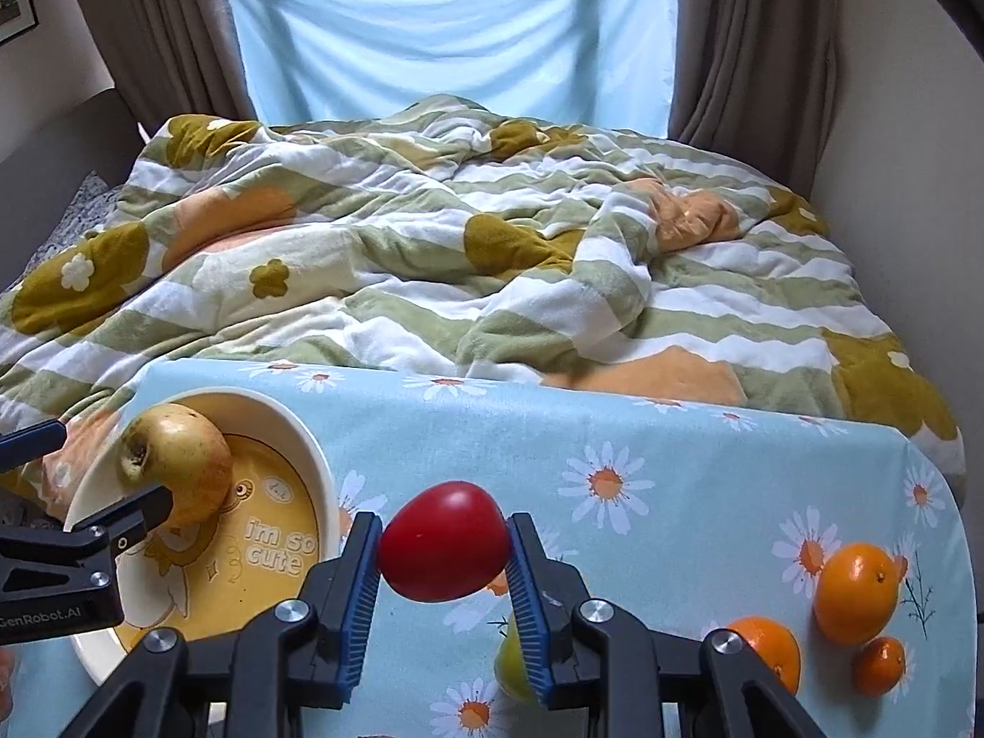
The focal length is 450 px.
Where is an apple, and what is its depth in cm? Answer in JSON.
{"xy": [170, 445], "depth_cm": 20.0}
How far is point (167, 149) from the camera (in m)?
0.743
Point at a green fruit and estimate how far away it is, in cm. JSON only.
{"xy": [508, 663], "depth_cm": 15.6}
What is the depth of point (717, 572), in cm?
19.6
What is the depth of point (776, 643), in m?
0.134
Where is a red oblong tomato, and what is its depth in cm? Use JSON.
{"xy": [444, 546], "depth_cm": 10.0}
